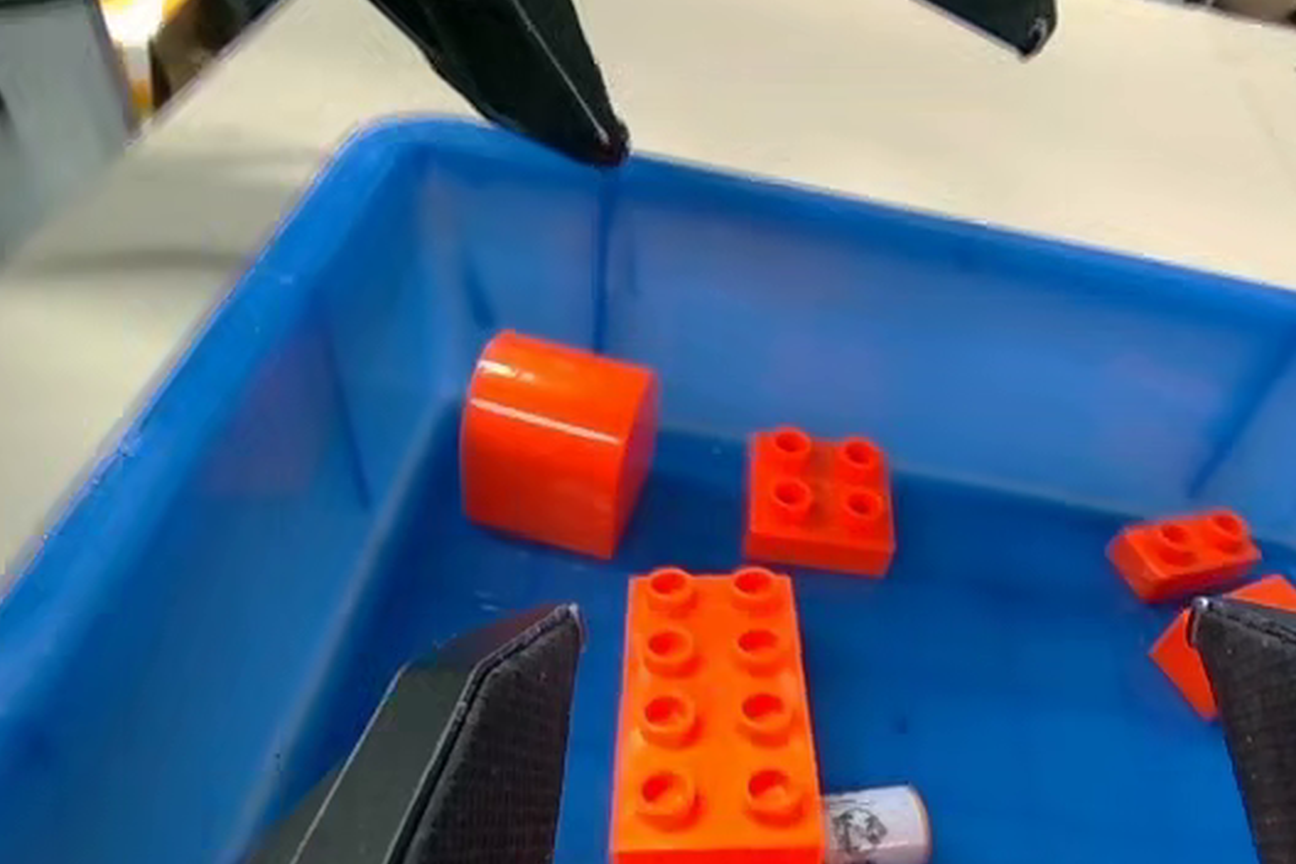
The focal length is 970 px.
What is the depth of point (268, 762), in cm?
14.7
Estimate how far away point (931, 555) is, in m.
0.207
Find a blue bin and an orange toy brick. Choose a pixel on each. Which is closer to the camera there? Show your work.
Blue bin: pixel (776, 281), depth ~ 19.7 cm
Orange toy brick: pixel (558, 416), depth ~ 17.6 cm
Depths: 17.6 < 19.7
Closer: orange toy brick
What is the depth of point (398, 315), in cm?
18.4
